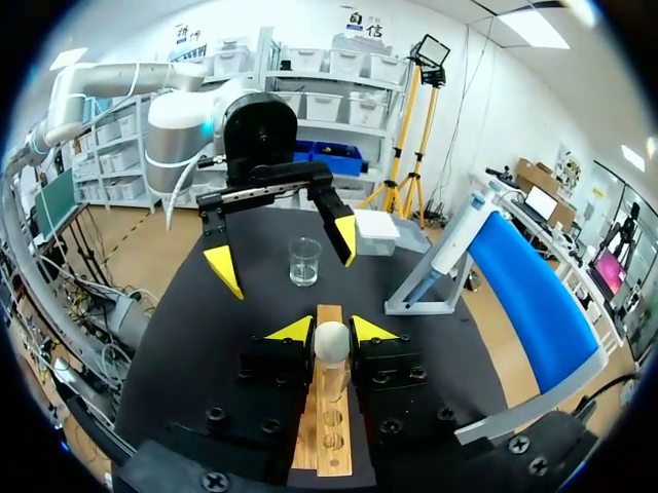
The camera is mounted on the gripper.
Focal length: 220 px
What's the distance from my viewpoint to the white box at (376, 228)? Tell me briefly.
Roughly 0.55 metres from the viewpoint.
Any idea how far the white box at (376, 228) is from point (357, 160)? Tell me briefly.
Looks like 1.28 metres.
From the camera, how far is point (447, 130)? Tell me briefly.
It's 2.00 metres away.
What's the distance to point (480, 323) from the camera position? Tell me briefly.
Around 1.29 metres.
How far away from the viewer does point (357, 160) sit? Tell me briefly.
About 1.67 metres from the camera.
